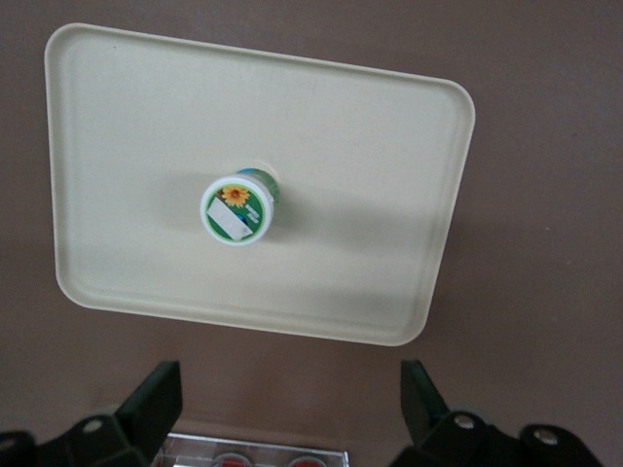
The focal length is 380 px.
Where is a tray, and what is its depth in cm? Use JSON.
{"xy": [370, 147], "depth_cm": 35.3}
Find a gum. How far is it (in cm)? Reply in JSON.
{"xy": [238, 209], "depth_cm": 28.3}
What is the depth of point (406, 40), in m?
0.330
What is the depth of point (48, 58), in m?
0.322
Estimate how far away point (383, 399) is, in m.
0.433
